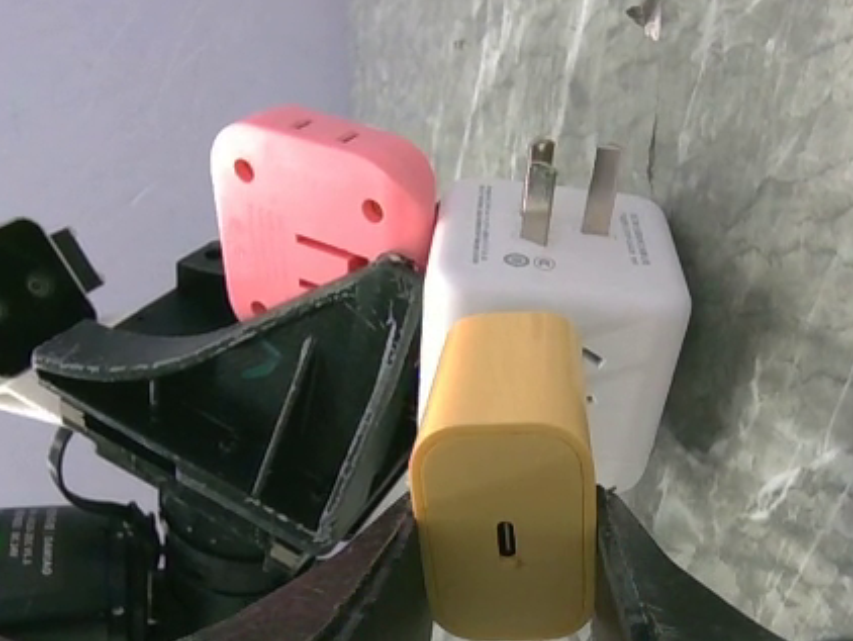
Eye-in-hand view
Is the white charger at (x=591, y=257) closer to the image's left edge than to its right edge?
no
With fake shallow focus locked on the nearest part of the scene, which of the pink plug at (x=320, y=193) or the yellow plug at (x=500, y=466) would look crisper?
the yellow plug
If you index the photo as a matrix with rows counted from the top, does the white charger at (x=591, y=257) sit in an earlier row than the yellow plug at (x=500, y=466)?
yes
Making a two-panel strip of the pink plug at (x=320, y=193) and the yellow plug at (x=500, y=466) arranged as they are in the photo, which panel goes on the right, the pink plug at (x=320, y=193) or the yellow plug at (x=500, y=466)?
the yellow plug
Would the left-right distance between the white charger at (x=591, y=257) and the pink plug at (x=320, y=193) start shrinking if the white charger at (x=591, y=257) rolled toward the left of the picture?
yes
